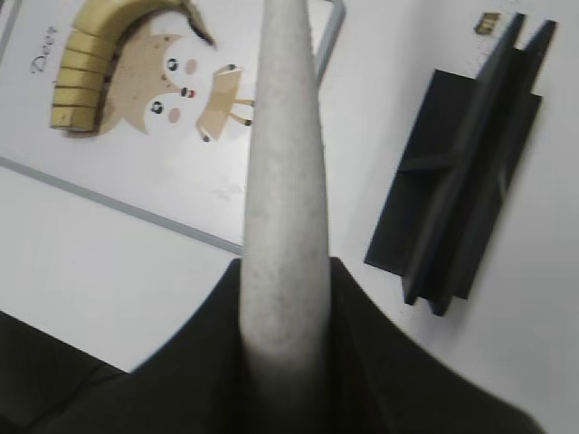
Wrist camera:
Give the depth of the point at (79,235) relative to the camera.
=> 40 cm
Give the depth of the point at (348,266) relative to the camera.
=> 35 cm
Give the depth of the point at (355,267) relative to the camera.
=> 34 cm
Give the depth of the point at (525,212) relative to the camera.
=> 32 cm
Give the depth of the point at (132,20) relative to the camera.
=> 38 cm
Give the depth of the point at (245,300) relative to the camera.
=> 9 cm
